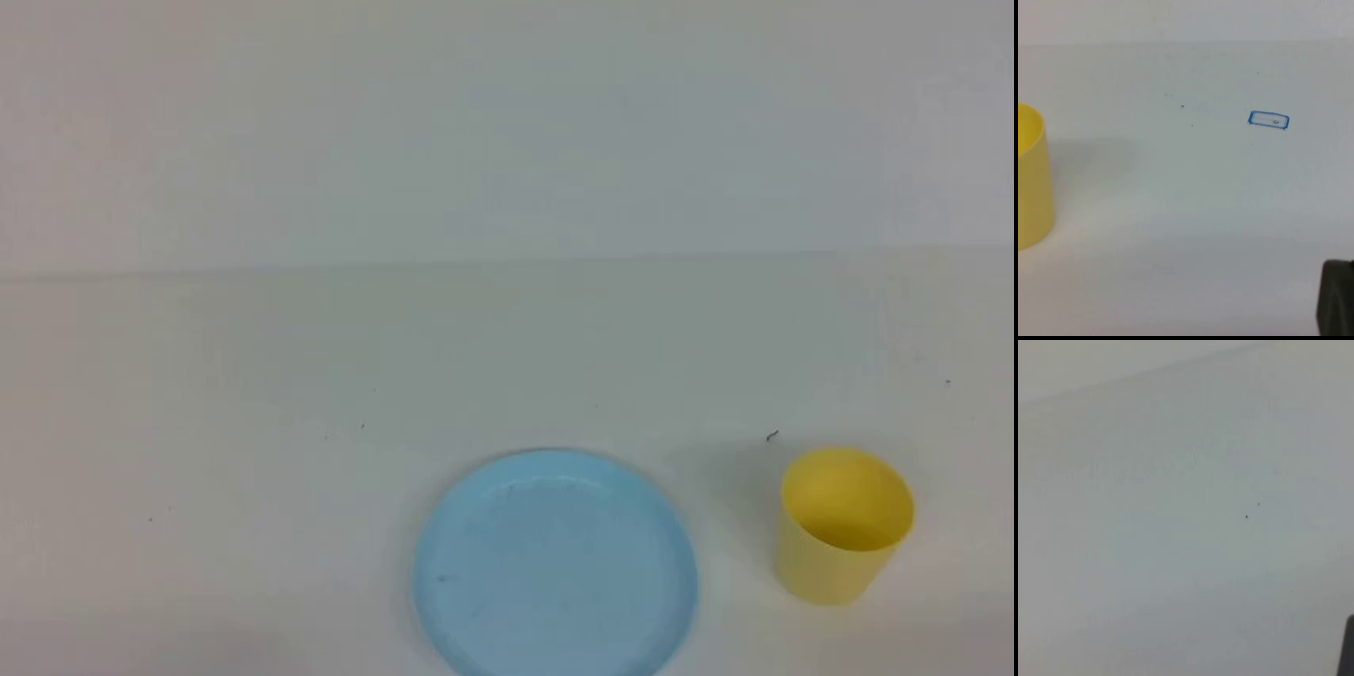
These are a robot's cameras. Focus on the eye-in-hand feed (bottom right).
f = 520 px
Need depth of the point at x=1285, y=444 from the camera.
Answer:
391 mm
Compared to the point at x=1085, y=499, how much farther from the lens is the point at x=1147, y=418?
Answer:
78 mm
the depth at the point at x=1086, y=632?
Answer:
288 mm
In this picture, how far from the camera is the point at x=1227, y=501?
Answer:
353 mm
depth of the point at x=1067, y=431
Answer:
477 mm
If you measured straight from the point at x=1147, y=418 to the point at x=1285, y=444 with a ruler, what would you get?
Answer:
135 mm
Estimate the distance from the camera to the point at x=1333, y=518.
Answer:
319 mm
